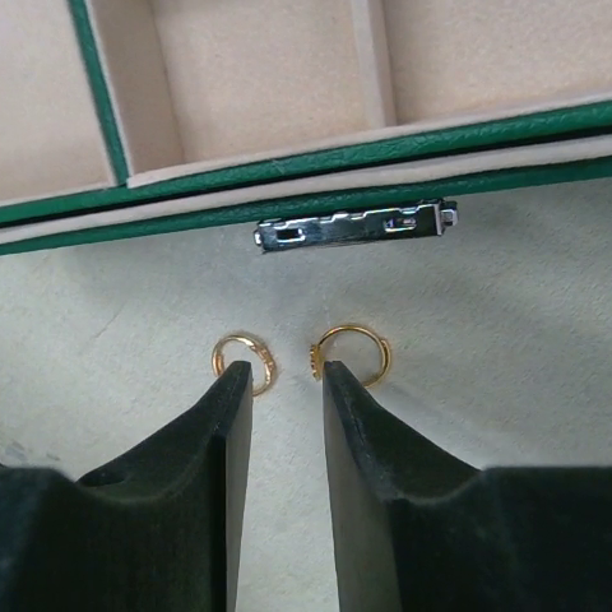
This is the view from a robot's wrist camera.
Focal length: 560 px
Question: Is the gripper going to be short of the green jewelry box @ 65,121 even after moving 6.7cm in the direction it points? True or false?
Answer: false

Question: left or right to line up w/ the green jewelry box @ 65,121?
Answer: Easy: left.

